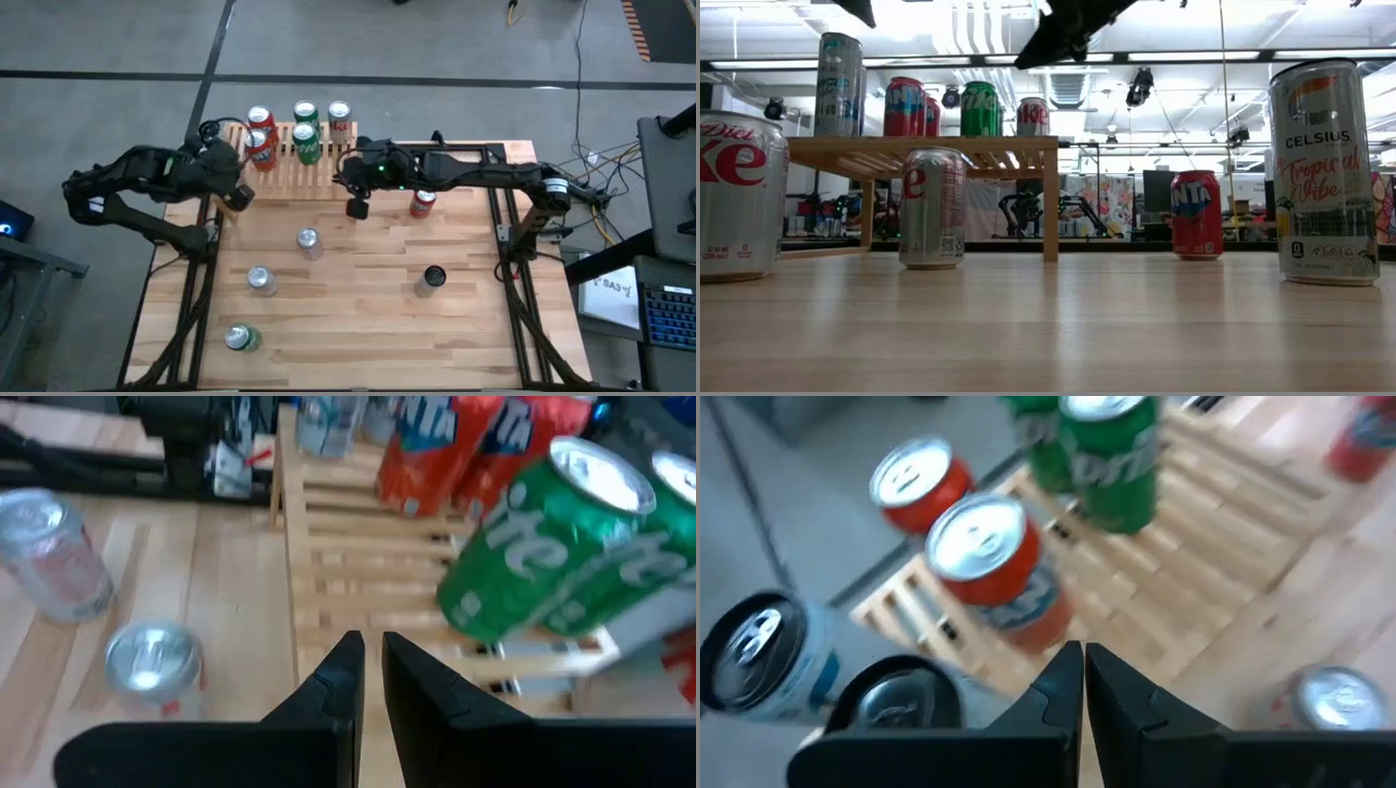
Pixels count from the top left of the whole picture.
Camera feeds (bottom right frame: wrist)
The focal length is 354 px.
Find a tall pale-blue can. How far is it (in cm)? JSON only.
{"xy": [760, 657], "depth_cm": 14.4}
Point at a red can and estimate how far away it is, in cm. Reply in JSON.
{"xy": [992, 564], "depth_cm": 17.8}
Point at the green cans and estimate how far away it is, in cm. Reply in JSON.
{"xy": [1108, 450], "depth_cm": 21.6}
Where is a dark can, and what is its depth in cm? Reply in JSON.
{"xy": [897, 706], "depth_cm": 12.0}
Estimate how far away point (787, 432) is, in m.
2.45
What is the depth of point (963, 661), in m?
0.29
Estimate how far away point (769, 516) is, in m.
2.12
